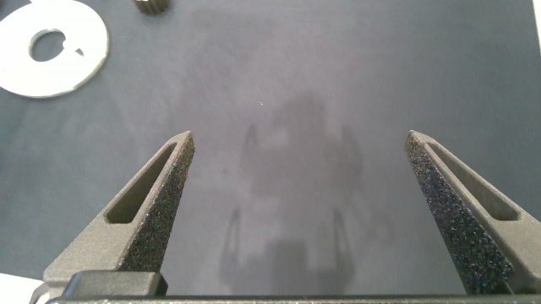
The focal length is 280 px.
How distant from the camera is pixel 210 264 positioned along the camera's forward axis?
0.270 m

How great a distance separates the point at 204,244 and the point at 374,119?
0.229 meters

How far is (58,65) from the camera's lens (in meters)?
0.322

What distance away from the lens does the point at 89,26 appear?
338 millimetres

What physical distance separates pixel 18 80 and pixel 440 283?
0.508 meters

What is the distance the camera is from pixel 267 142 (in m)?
0.304

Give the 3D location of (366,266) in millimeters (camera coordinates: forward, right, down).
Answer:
(270, 91, 113)

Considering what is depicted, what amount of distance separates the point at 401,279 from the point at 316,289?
0.084 metres

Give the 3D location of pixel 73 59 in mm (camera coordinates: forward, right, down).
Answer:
(324, -239, -111)

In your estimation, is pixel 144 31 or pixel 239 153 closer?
pixel 239 153

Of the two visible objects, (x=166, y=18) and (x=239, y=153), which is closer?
(x=239, y=153)

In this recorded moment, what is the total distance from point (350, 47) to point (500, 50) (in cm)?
18.5

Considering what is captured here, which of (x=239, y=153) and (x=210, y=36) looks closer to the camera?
(x=239, y=153)

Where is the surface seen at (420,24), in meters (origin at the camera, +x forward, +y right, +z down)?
(0.347, 0.186, -0.163)

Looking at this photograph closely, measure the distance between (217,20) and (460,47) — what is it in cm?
30.5

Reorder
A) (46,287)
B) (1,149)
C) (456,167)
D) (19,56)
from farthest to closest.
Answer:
(19,56) > (1,149) > (46,287) > (456,167)

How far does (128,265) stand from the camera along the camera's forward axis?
69mm

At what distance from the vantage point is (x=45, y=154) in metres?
0.300

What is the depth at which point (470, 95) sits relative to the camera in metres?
0.320

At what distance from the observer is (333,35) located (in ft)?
1.122

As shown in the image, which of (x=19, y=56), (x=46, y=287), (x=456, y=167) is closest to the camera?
(x=456, y=167)

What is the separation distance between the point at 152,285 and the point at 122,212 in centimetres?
3.0

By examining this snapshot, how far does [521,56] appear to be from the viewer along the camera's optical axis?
334 mm
